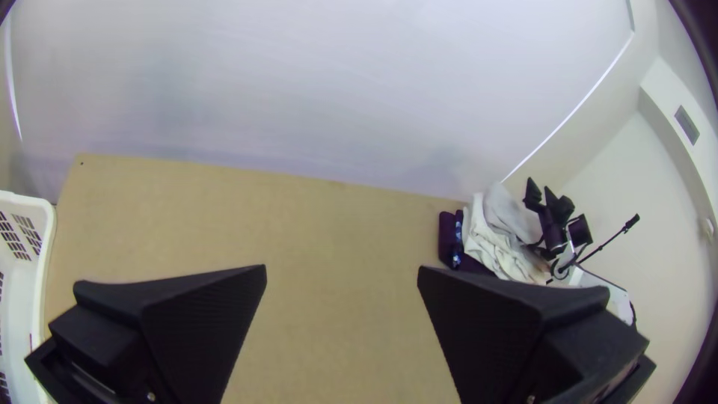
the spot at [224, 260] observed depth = 0.37 meters
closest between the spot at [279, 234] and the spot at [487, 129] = The spot at [279, 234]
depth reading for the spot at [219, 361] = 0.07 meters
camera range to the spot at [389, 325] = 0.44 meters
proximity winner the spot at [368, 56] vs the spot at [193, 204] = The spot at [193, 204]
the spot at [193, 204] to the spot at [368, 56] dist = 0.45 meters
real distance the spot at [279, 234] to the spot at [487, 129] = 0.74 meters
